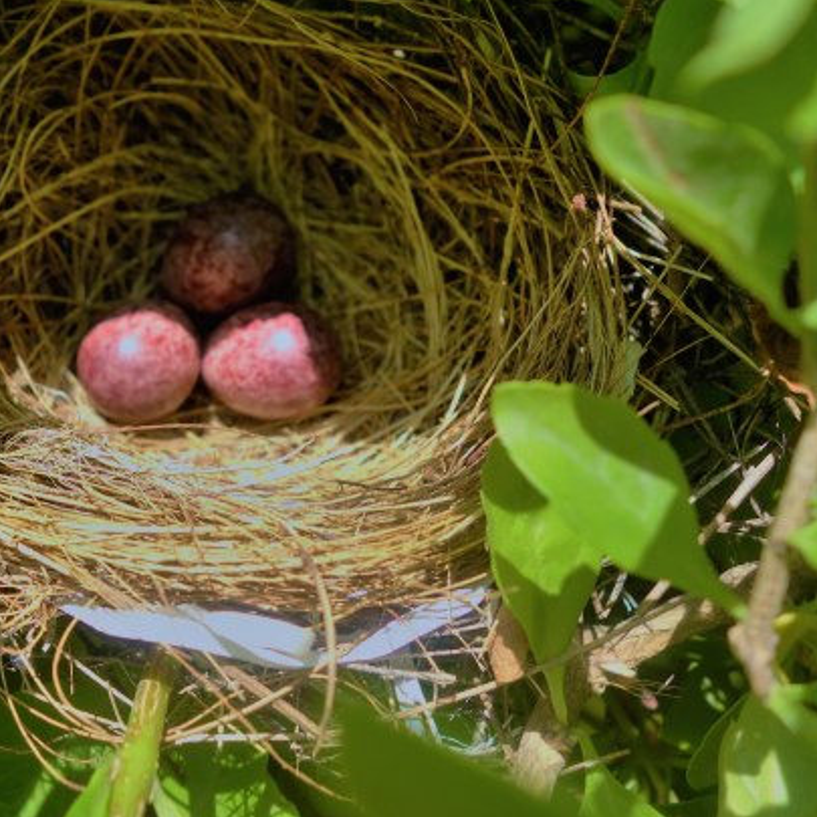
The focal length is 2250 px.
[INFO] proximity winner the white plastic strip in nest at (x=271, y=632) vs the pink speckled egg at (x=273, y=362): The white plastic strip in nest
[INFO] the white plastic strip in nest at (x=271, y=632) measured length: 6cm
